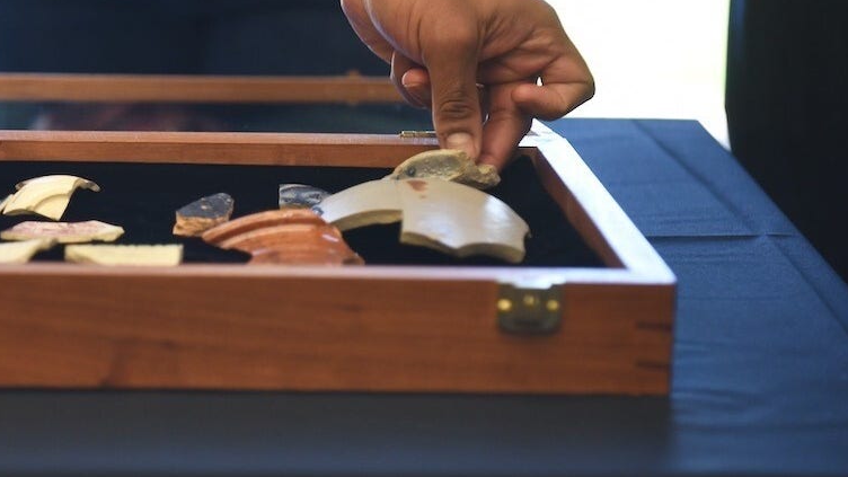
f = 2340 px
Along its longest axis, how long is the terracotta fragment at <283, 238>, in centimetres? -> Somewhere around 7.6 cm.
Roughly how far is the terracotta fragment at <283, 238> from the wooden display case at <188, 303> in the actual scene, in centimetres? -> Close to 10.1 cm.
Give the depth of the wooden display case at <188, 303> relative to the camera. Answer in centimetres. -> I'd say 105.5 cm.
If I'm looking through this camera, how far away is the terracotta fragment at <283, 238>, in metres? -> 1.140 m.
